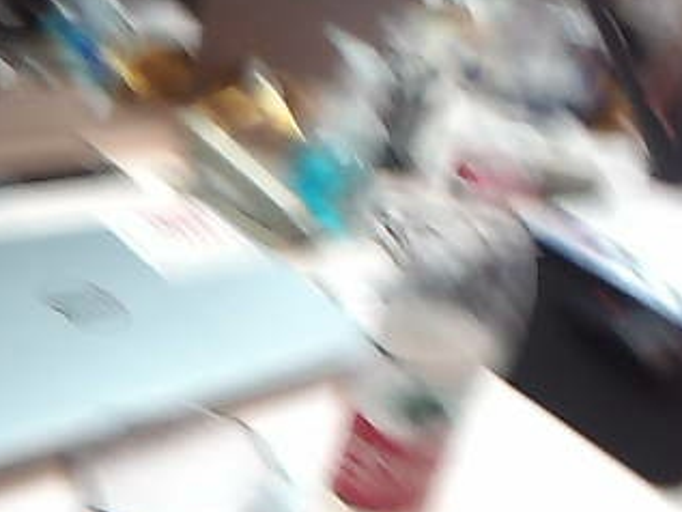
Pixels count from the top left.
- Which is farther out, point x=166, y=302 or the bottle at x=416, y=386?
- Point x=166, y=302
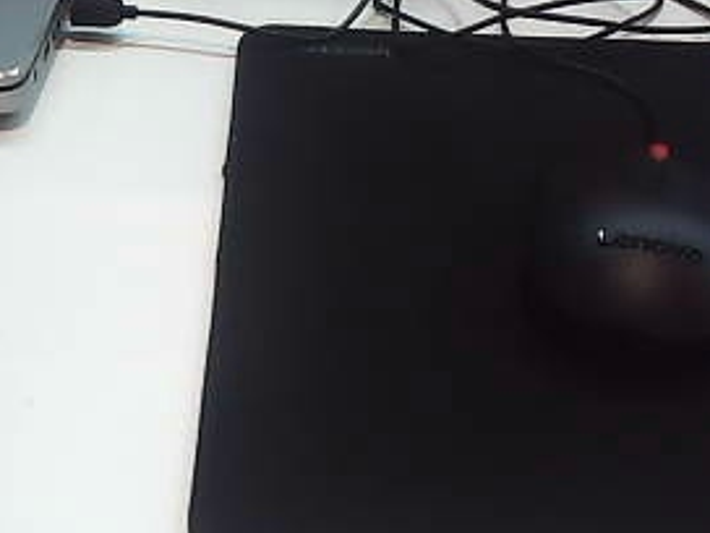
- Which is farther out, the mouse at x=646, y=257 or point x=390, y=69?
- Point x=390, y=69
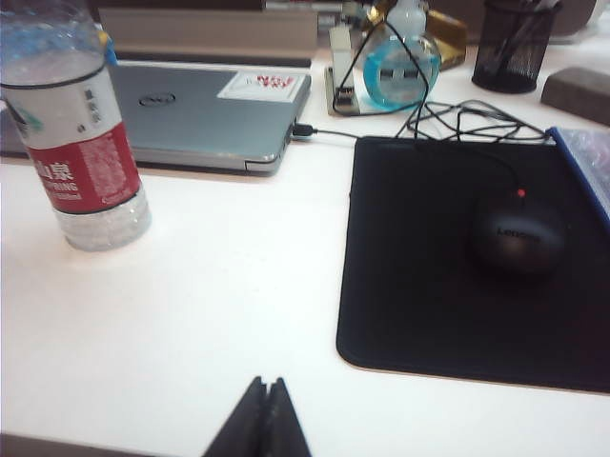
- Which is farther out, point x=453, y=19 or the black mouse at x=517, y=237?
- Point x=453, y=19
